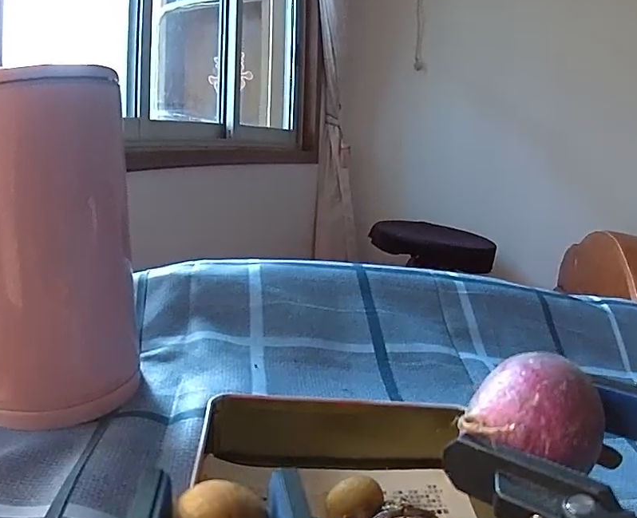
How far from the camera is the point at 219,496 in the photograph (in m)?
0.095

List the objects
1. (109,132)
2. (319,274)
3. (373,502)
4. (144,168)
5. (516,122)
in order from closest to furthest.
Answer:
(373,502), (109,132), (319,274), (144,168), (516,122)

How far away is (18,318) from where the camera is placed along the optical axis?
24.9 cm

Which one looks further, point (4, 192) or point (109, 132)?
point (109, 132)

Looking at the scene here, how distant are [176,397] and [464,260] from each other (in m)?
1.959

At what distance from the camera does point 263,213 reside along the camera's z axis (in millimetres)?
2067

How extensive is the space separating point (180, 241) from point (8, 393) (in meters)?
1.345

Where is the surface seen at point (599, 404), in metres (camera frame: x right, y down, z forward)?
(0.089, 0.038, 0.128)

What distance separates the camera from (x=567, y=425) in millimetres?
119

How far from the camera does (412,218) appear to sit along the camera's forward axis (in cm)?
265.1

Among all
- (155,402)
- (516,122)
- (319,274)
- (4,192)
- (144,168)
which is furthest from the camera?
(516,122)

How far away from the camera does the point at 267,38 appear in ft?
7.105

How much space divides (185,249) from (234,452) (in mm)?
1402

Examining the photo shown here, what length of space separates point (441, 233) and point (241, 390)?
6.814ft

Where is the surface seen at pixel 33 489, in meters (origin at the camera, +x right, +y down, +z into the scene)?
(-0.146, 0.116, 0.200)

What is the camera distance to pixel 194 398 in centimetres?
31.5

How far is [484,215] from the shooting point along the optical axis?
2.514 meters

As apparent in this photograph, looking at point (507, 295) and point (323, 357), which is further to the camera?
point (507, 295)

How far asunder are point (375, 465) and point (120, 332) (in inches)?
7.44

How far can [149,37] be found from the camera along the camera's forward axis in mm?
1350

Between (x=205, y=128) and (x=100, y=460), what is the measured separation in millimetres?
1638

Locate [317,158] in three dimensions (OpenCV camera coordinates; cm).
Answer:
(0.6, -51.6, 247.8)
